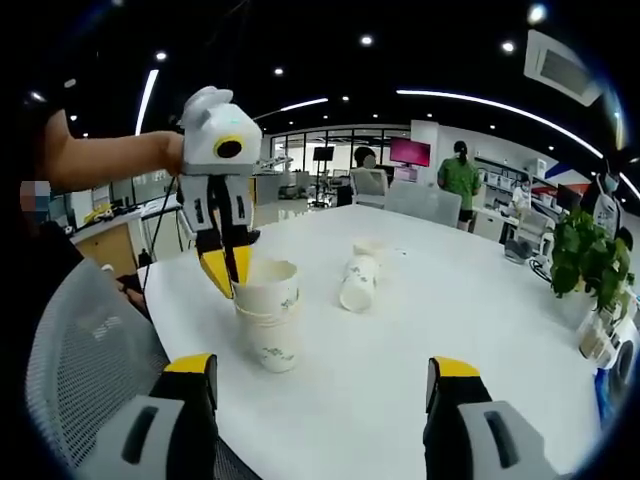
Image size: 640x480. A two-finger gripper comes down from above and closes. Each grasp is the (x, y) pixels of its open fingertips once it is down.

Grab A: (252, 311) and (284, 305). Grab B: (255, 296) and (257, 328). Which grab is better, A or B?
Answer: B

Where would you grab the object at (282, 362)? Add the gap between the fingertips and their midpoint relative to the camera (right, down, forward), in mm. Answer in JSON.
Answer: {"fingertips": [[224, 312], [311, 302]], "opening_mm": 87, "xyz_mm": [-50, 49, 194]}

